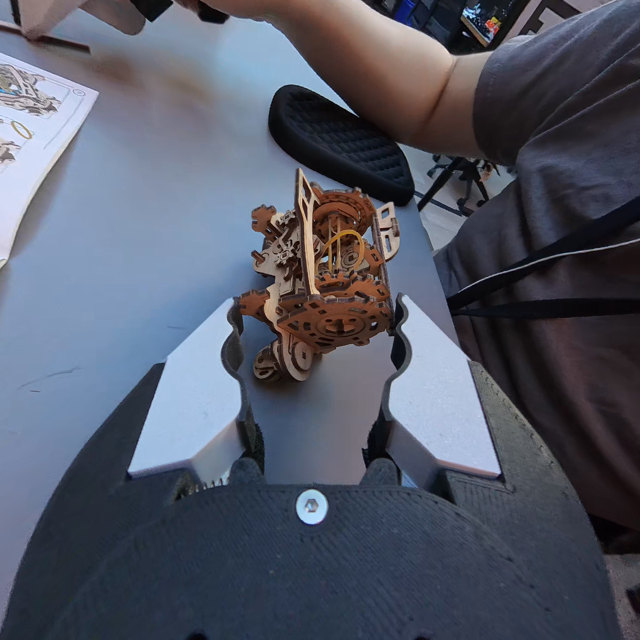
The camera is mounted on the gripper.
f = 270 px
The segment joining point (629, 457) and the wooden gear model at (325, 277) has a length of twenty-six centimetres.
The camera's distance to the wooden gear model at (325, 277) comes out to twelve centimetres.
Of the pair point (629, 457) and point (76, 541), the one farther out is point (629, 457).
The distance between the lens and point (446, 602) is four centimetres.
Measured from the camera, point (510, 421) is seven centimetres away.
